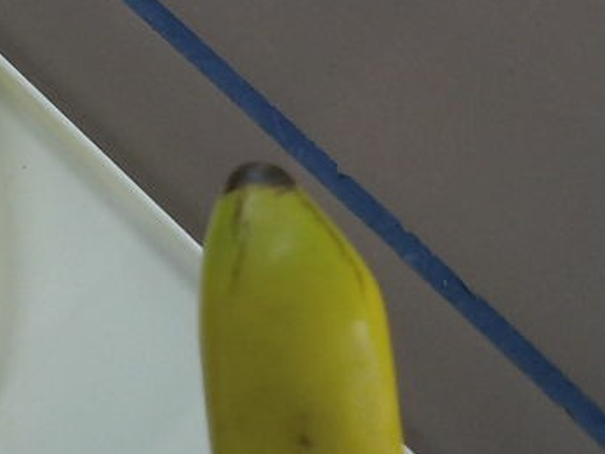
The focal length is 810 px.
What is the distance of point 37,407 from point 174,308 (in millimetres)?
59

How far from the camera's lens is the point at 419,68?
0.321 m

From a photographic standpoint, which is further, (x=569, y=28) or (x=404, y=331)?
(x=569, y=28)

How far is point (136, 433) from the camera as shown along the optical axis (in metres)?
0.287

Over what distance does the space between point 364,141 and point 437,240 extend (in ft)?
0.154

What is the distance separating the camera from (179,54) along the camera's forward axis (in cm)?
31.4

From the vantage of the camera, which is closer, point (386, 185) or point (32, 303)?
point (32, 303)

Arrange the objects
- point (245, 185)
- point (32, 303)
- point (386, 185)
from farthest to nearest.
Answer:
1. point (386, 185)
2. point (32, 303)
3. point (245, 185)

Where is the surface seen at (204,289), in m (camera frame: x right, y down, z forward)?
(-0.017, 0.011, 0.136)

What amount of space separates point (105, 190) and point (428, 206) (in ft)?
0.402

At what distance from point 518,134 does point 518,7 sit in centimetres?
5.4

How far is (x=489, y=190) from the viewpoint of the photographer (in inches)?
12.41

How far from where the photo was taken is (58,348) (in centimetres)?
29.0

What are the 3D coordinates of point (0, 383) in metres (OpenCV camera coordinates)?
(-0.107, 0.056, 0.287)

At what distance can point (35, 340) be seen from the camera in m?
0.290

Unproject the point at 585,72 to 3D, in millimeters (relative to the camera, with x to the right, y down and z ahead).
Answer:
(113, -62, 327)

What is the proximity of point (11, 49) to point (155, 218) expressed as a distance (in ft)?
0.296

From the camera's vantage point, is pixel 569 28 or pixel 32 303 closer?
pixel 32 303

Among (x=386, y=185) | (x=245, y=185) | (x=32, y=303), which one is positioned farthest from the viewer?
(x=386, y=185)

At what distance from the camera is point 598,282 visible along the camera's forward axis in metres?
0.313

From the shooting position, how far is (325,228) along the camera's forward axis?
13.8 cm

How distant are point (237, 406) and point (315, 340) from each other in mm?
16

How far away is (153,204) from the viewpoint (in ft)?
0.971
